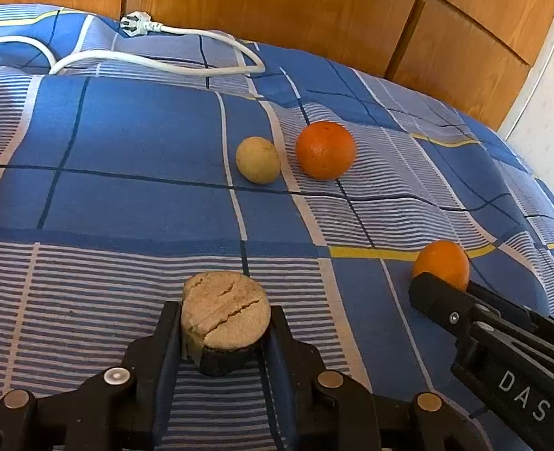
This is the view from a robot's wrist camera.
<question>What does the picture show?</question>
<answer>Black gripper parts are in front of several round orange and tan objects on blue plaid fabric, with a white cord near a wooden panel at the back.</answer>
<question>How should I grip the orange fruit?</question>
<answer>Gently, without squeezing hard.</answer>
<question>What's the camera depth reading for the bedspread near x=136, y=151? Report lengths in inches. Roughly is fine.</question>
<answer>About 7 in.</answer>
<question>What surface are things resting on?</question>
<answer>They are resting on a blue plaid fabric with white stripes and some yellow lines.</answer>
